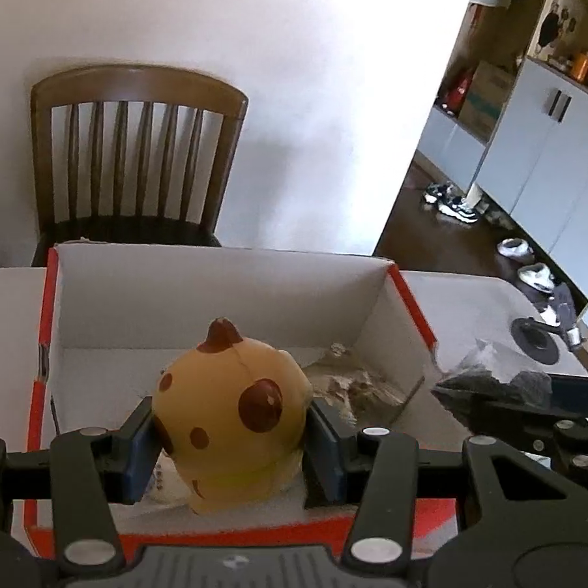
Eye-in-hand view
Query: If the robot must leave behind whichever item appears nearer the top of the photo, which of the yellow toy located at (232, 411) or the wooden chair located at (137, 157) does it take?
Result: The yellow toy
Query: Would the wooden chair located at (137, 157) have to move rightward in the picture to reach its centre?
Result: Yes
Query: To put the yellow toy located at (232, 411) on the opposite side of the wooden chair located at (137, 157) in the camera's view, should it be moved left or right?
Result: Left
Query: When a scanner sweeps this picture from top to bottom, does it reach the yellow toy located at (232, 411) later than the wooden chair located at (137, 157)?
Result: Yes
